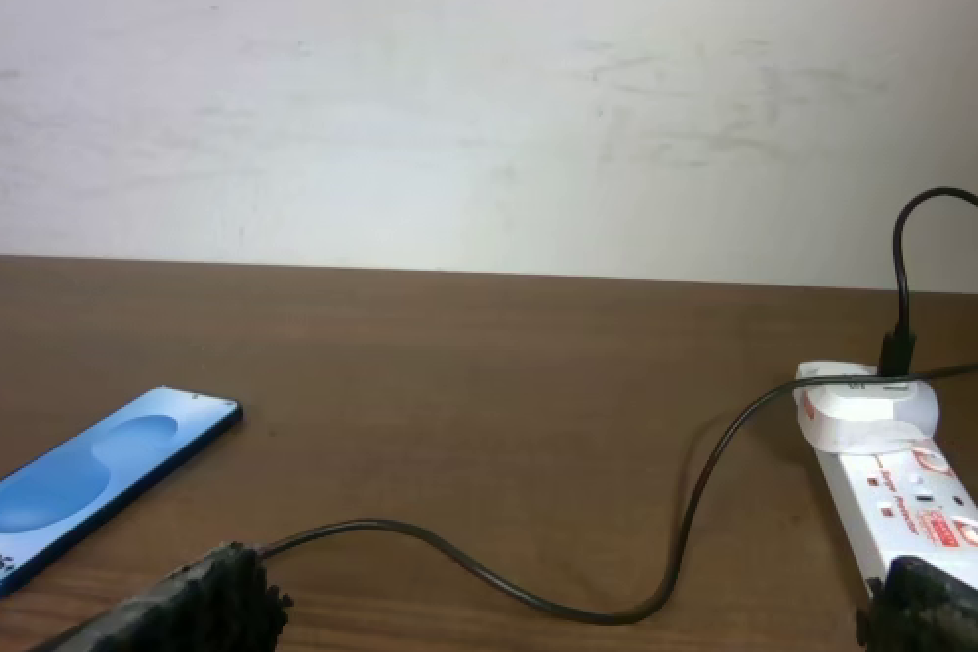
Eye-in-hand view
[request] How far are the gripper fingertips from the white adapter near 909,514?
[reply] 10.9 inches.
[request] Quick sanity check: is the small rectangular smartphone closer than 7 inches to the end effector tips?
[reply] No.
